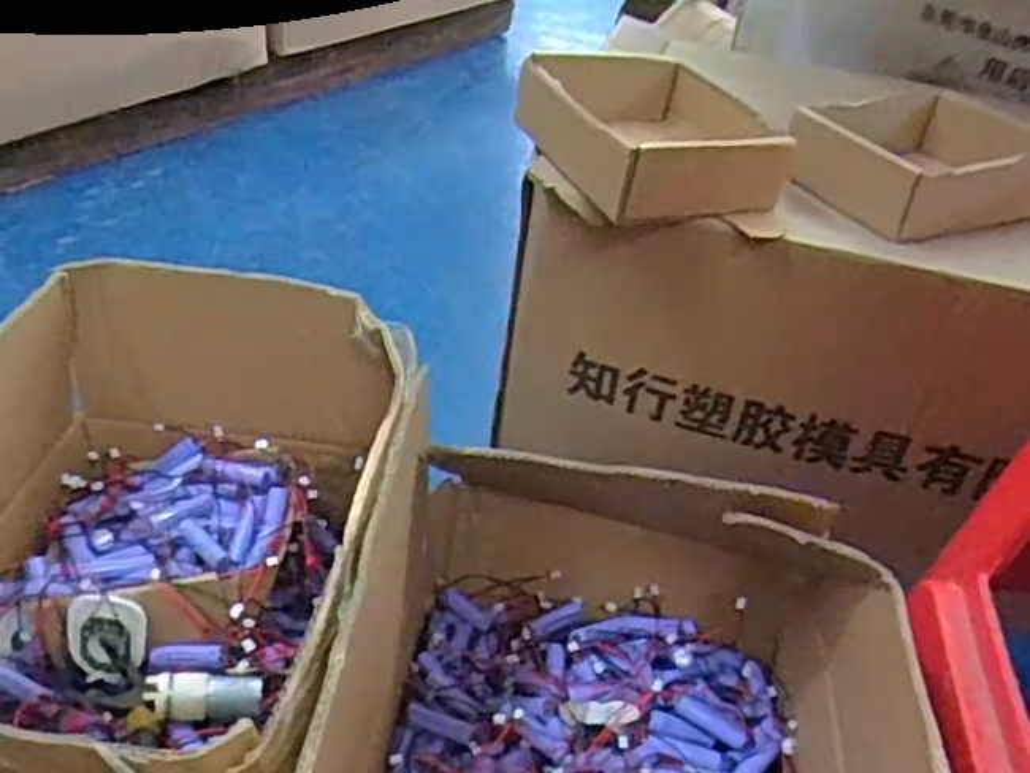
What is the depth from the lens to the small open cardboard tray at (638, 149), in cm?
67.9
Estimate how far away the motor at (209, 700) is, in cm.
55.5
